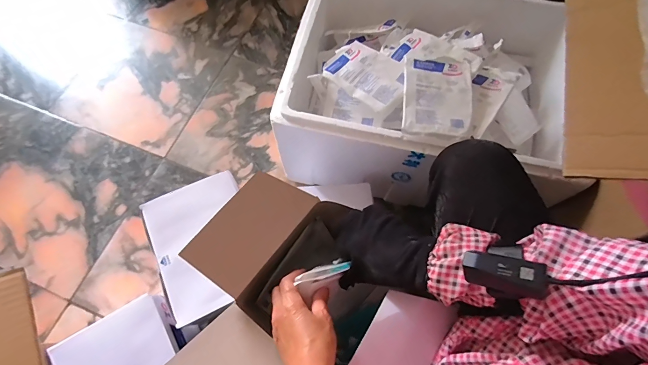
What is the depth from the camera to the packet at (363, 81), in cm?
68.5
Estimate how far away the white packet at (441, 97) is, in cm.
64.6
